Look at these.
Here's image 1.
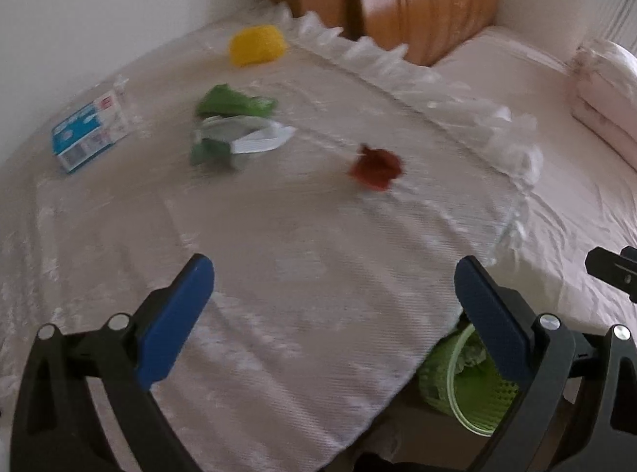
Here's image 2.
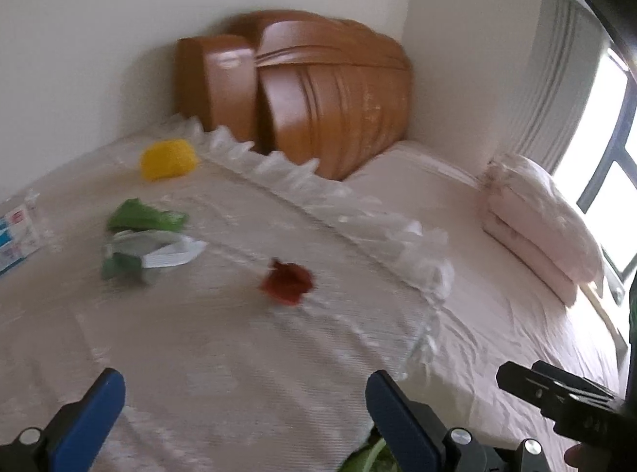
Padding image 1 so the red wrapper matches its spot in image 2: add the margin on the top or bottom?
top
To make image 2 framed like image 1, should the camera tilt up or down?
down
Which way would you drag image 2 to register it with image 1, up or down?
up
